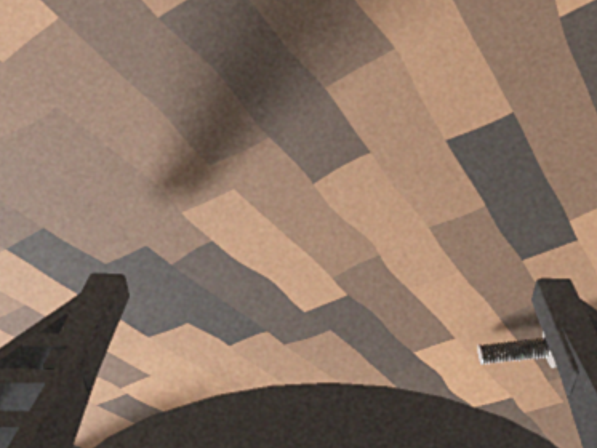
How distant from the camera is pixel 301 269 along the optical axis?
153 mm

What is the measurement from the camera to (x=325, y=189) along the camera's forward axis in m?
0.13

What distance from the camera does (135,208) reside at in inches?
5.34

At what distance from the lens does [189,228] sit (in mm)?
140

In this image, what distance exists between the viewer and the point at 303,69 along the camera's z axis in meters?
0.11

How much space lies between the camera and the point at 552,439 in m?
0.24

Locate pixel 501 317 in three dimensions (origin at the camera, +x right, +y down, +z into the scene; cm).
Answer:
(5.7, 2.6, 17.1)

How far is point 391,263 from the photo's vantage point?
15.1 centimetres

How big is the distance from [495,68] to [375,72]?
22mm

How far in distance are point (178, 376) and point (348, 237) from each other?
8.0 cm

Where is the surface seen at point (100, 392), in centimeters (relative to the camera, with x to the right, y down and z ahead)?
(-6.1, 5.2, 19.8)

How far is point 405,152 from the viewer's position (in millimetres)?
124

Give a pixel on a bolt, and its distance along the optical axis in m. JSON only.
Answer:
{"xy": [516, 351], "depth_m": 0.171}
